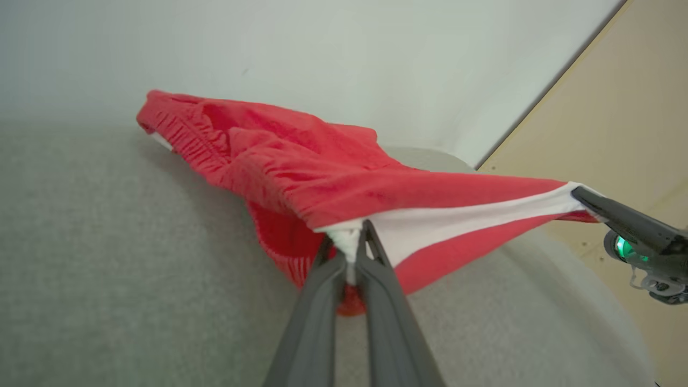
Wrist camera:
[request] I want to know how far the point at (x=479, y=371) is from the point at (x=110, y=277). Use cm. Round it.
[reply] About 20 cm
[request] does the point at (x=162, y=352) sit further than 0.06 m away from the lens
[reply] Yes
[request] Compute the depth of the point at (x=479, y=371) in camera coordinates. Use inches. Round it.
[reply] About 6 in
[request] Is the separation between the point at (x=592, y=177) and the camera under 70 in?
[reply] Yes
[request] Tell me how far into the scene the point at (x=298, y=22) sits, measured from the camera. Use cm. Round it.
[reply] About 38 cm
